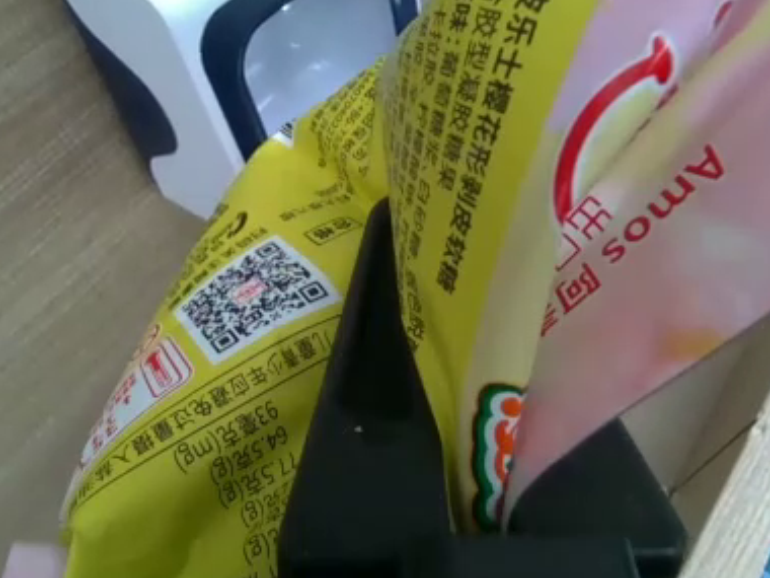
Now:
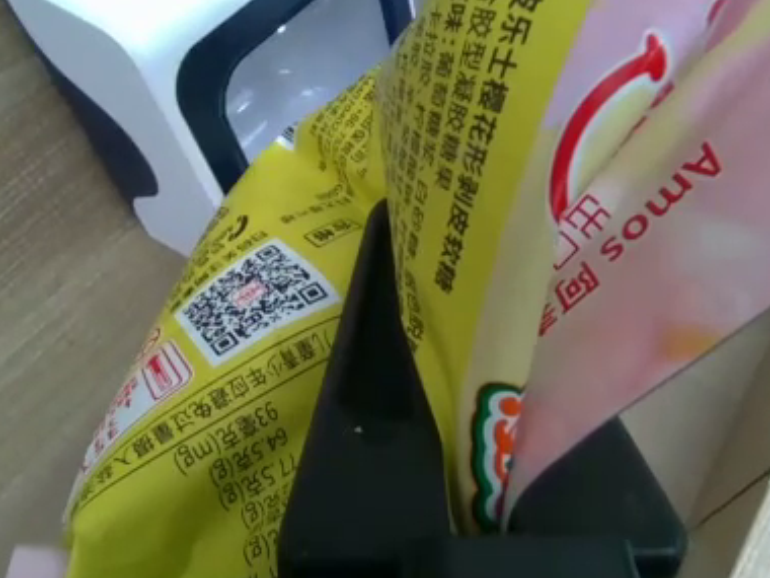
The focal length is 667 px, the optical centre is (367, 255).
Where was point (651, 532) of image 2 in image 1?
on the gripper
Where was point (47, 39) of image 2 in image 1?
[86, 11]
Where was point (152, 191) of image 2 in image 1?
[172, 148]
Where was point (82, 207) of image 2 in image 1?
[112, 168]
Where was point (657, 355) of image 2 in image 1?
on the gripper
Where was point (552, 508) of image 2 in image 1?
on the gripper
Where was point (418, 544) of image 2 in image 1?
on the gripper
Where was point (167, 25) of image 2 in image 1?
out of view
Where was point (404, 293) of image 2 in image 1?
on the gripper
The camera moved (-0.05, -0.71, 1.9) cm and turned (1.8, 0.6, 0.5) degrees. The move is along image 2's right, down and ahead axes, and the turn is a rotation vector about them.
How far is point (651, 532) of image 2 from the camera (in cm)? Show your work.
In image 1: it moves with the camera, so can't triangulate
Depth by eye ≈ 6.5 cm
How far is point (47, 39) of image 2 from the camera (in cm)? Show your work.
In image 1: (86, 11)
Lens distortion: small
Without the rotation = (86, 11) rotated by (-1.8, -0.6, -0.5) degrees = (79, 36)
Disparity in x = 79 - 47 = 32 px
Pixels from centre = 79 - 367 = -288 px
Depth = (focal length · move right - pixels from centre · move ahead) / disparity = (667 · (-0.05) - (-288) · 1.9) / 32 = (-33.35 - (-547.2)) / 32 = 513.85 / 32 = 16.1 cm
